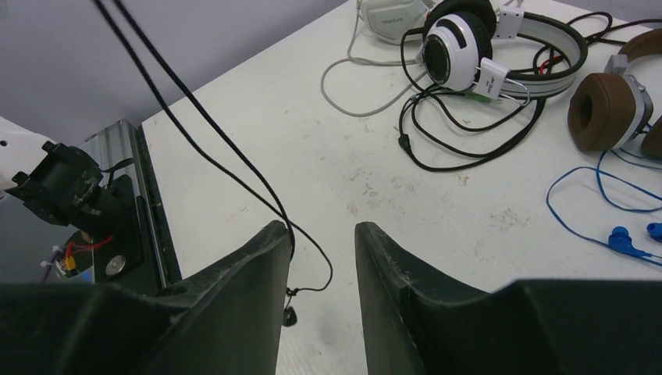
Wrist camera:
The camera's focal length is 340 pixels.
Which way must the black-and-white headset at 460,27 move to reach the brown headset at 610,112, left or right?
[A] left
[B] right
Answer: B
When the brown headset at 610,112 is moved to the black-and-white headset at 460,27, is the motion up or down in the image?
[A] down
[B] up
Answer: B
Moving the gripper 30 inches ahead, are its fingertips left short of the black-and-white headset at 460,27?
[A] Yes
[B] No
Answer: B
